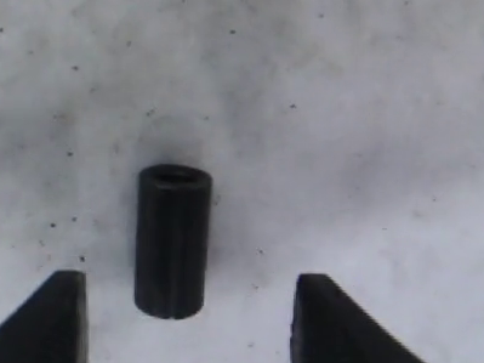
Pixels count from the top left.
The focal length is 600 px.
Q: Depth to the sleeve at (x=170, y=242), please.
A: It's 5.6 in away.
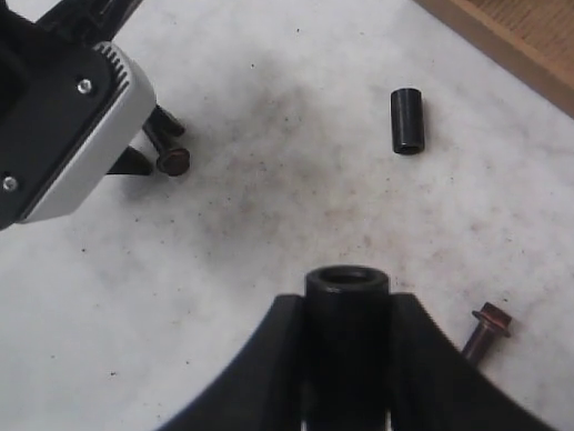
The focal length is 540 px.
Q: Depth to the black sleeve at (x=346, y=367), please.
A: It's 4.2 in away.
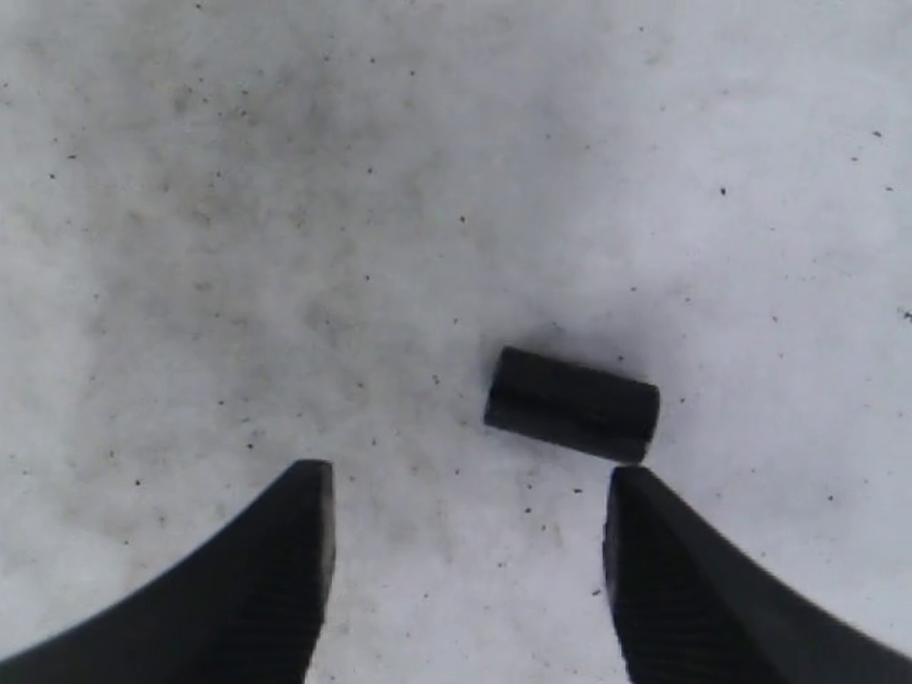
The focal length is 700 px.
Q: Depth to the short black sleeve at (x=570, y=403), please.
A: It's 5.7 in away.
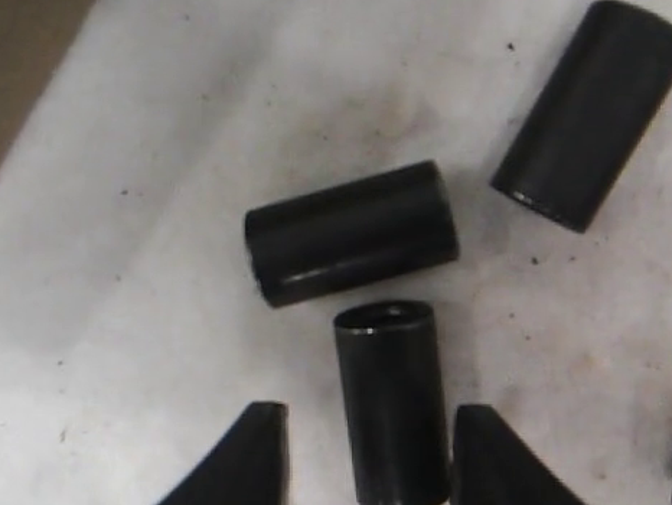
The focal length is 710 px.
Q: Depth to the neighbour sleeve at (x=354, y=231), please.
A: It's 4.7 in away.
